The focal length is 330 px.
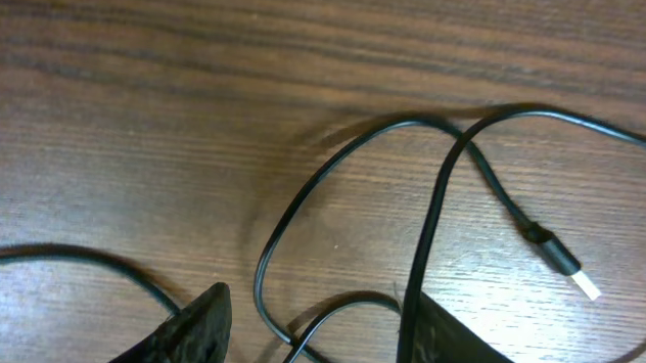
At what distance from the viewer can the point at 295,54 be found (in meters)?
0.12

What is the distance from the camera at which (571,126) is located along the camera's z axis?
0.13m

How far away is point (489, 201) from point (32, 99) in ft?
0.61

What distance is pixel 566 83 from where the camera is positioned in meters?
0.13

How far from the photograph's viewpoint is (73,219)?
0.13m

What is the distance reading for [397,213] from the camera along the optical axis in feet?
0.44

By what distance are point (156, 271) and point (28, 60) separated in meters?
0.10

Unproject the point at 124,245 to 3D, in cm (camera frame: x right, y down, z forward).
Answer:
(-8.3, 2.7, 13.6)

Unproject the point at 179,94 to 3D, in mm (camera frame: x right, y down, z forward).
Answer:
(-55, -34, 126)

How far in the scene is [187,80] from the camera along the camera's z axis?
0.13 meters

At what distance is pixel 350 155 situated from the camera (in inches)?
5.14

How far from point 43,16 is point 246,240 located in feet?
0.37

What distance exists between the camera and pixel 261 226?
0.443ft

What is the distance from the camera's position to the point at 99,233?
135 mm

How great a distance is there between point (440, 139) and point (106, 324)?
161mm

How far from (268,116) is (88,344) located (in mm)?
128

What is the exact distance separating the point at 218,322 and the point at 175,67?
94 millimetres

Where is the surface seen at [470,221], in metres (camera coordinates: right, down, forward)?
(0.060, 0.016, 0.135)
